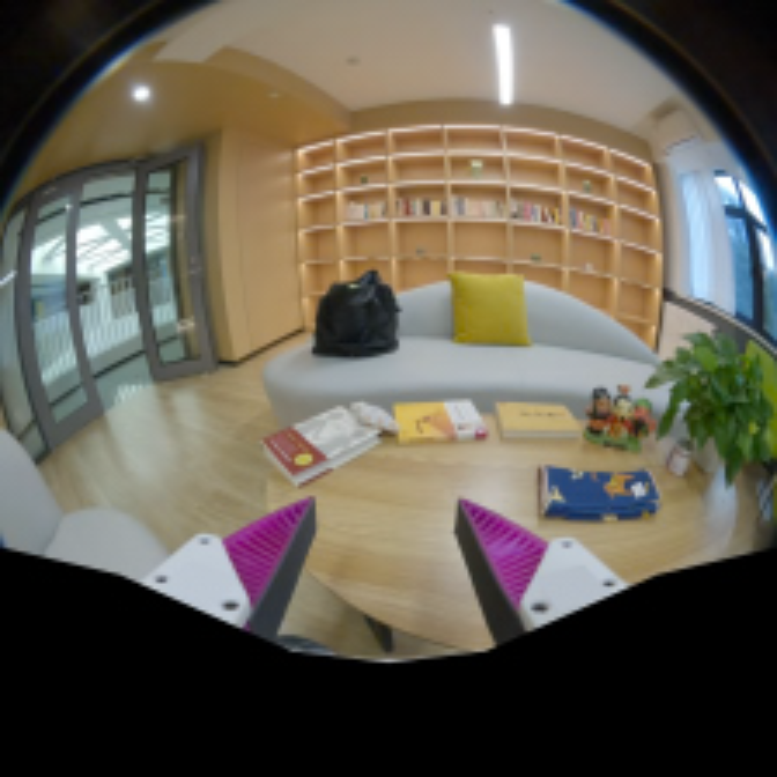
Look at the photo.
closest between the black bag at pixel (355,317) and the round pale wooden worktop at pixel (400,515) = round pale wooden worktop
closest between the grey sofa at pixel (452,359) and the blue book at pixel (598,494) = blue book
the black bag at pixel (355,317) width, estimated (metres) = 0.35
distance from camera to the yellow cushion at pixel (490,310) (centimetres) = 142
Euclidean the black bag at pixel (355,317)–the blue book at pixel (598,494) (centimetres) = 105
